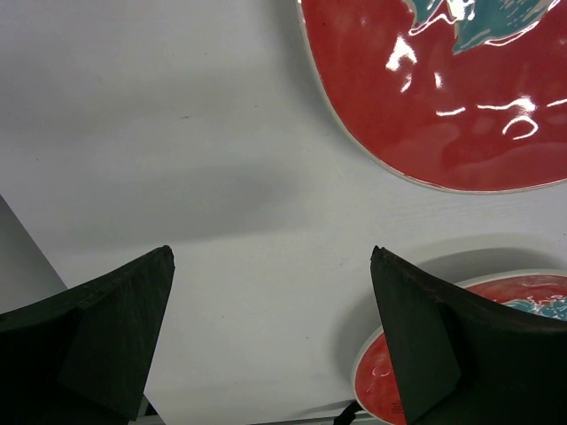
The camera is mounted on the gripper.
**Please report the distance between the lens and the red plate at x=457, y=106. Report lengths in cm.**
17.1cm or so.

**What's the left-right separation from the fingertips to the red plate at x=457, y=106? Report lengths in cm.**
For the red plate at x=457, y=106: 9.2cm to the right.

